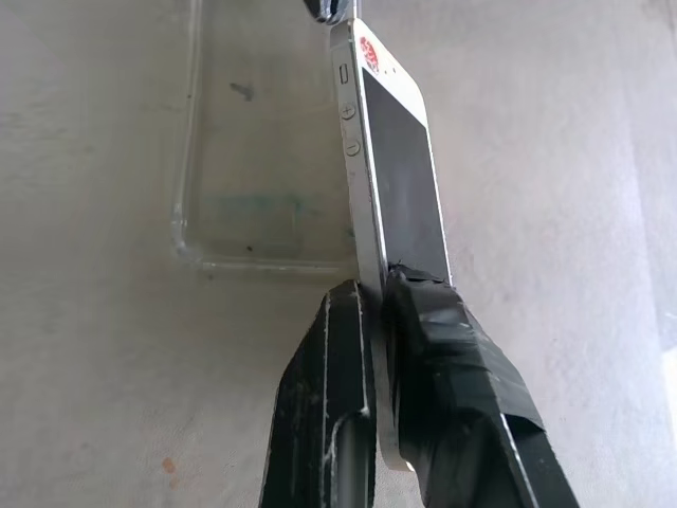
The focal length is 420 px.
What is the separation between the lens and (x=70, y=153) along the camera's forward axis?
11.2cm

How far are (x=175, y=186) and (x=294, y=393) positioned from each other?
0.08 metres

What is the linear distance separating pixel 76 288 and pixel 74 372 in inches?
0.81

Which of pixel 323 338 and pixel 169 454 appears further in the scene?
pixel 169 454

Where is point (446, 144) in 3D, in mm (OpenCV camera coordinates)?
(43, -42, 159)

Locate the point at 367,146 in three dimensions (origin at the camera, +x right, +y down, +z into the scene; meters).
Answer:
(0.008, -0.024, 0.094)

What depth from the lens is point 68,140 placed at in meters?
0.11

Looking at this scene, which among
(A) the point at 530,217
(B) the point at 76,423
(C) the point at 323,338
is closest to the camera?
(C) the point at 323,338

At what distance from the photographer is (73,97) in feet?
0.38

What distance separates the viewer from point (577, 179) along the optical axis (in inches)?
6.84

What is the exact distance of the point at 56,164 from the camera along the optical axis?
110mm

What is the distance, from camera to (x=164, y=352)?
106mm

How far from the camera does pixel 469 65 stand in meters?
0.17

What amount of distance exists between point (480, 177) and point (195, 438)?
0.13m

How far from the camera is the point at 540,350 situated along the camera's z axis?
15.1cm

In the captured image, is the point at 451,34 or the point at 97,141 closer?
the point at 97,141

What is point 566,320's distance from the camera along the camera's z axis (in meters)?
0.16

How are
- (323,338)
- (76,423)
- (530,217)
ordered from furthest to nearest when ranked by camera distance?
(530,217) → (76,423) → (323,338)

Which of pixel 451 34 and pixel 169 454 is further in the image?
pixel 451 34

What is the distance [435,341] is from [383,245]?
0.03m

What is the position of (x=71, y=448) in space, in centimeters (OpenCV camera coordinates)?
(-6.1, 4.5, 9.6)

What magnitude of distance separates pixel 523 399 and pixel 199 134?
0.11 metres

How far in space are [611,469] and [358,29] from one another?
169mm
